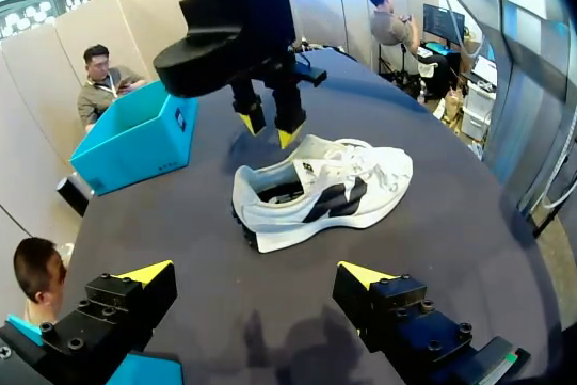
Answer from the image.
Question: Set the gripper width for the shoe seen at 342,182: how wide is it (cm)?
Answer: I'd say 13 centimeters.

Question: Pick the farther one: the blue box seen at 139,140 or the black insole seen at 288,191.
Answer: The blue box sits farther back.

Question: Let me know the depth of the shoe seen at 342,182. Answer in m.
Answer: 0.27 meters.

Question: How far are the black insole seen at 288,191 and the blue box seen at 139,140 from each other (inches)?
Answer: roughly 13 inches

